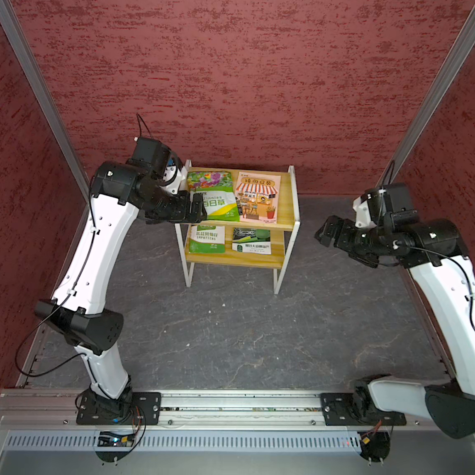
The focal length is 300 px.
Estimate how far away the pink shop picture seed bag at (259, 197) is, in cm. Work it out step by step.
Actual size ≈ 10.2 cm
Edge pixels: (239, 196), (279, 198)
Apparent size = √((279 - 239)² + (198 - 196)²) = 40 px
Depth = focal length × actual size / apparent size = 300 × 10.2 / 40 = 76.5 cm
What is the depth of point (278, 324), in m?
0.902
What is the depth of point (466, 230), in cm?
82.6
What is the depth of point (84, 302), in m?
0.440
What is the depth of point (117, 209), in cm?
46.5
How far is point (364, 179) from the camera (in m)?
1.211
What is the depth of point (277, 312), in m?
0.923
